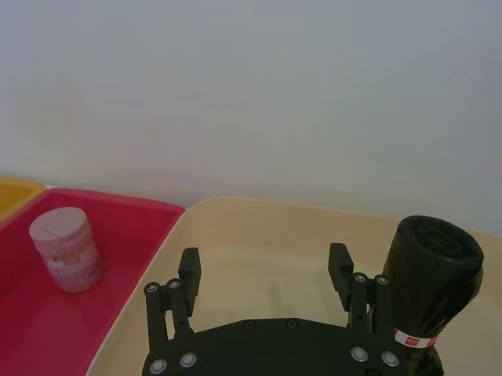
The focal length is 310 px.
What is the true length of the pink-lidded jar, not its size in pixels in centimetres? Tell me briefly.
The maximum extent of the pink-lidded jar is roughly 8.9cm.
